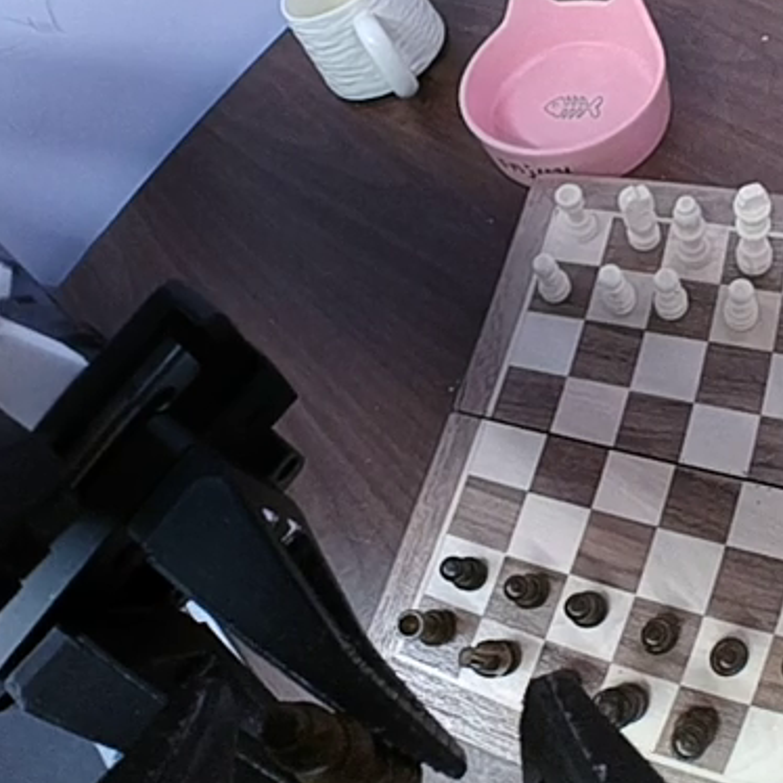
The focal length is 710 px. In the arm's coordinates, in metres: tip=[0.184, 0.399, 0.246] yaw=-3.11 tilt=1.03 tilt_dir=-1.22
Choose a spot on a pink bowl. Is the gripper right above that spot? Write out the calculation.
Pink bowl: at (562, 95)
Spot straight below the gripper: (620, 699)
Error right in the image ≈ 0.026 m (as if seen from straight overhead; perspective puts the point's pixel left of the landing spot)
Error up in the image ≈ 0.339 m
Image right, in the arm's axes = (cos(yaw), sin(yaw)) = (cos(-3.11), sin(-3.11)) = (-1.000, -0.032)
Image up, in the arm's axes = (-sin(yaw), cos(yaw)) = (0.032, -1.000)
Move = error right × image right + error up × image up = 0.026 × (-1.000, -0.032) + 0.339 × (0.032, -1.000) = (-0.015, -0.340) m
New position = tip + move = (0.184, 0.399) + (-0.015, -0.340) = (0.169, 0.059) m
Length of the move = √((-0.015)² + (-0.340)²) = 0.340 m
Lined up (within 0.02 m)? 0.340 ≥ 0.02, so no
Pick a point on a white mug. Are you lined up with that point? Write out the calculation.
White mug: at (363, 17)
Spot straight below the gripper: (620, 699)
Error right in the image ≈ -0.075 m
Error up in the image ≈ 0.404 m
Image right, in the arm's axes = (cos(yaw), sin(yaw)) = (cos(-3.11), sin(-3.11)) = (-1.000, -0.032)
Image up, in the arm's axes = (-sin(yaw), cos(yaw)) = (0.032, -1.000)
Move = error right × image right + error up × image up = -0.075 × (-1.000, -0.032) + 0.404 × (0.032, -1.000) = (0.088, -0.402) m
New position = tip + move = (0.184, 0.399) + (0.088, -0.402) = (0.272, -0.003) m
Length of the move = √(0.088² + (-0.402)²) = 0.412 m
Lined up (within 0.02 m)? 0.412 ≥ 0.02, so no
